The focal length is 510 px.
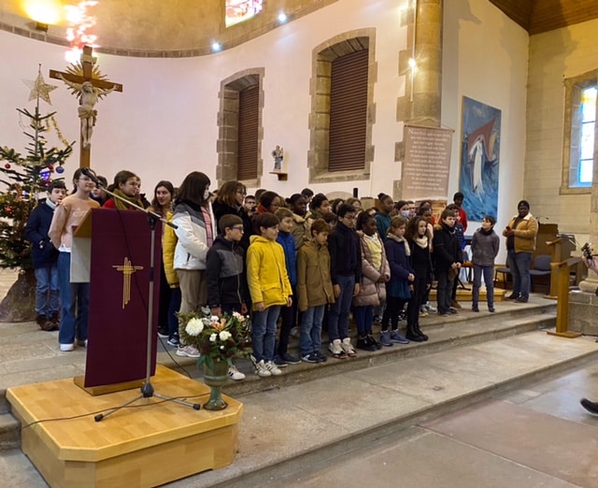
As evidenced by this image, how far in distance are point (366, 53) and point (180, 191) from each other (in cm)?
699

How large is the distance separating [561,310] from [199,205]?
5321 mm

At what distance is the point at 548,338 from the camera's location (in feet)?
21.5

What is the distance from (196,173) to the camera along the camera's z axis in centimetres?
396

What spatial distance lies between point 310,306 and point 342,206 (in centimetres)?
95

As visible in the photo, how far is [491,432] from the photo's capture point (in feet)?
11.7

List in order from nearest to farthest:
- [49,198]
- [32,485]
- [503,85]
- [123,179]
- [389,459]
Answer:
[32,485], [389,459], [123,179], [49,198], [503,85]

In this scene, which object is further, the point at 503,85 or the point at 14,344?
the point at 503,85

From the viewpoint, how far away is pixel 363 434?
10.8ft

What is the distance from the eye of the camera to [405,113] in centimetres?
863

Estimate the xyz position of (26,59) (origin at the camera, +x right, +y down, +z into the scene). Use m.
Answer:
(-5.84, -3.96, 10.98)

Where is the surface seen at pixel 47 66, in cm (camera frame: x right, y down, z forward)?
(-552, -388, 1123)

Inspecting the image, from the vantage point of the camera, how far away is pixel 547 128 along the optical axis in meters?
10.6

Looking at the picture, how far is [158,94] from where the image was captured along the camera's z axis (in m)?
12.6

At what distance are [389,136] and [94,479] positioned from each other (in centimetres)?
771

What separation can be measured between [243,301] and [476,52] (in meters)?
7.72

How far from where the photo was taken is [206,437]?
8.65ft

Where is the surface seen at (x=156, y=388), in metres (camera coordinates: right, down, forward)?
(-0.84, 0.86, 3.04)

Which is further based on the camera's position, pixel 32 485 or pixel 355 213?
pixel 355 213

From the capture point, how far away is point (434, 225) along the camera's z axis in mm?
6645

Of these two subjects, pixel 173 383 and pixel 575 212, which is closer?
pixel 173 383

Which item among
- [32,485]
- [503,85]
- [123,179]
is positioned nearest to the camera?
[32,485]

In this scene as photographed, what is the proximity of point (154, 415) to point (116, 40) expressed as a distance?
11701 mm
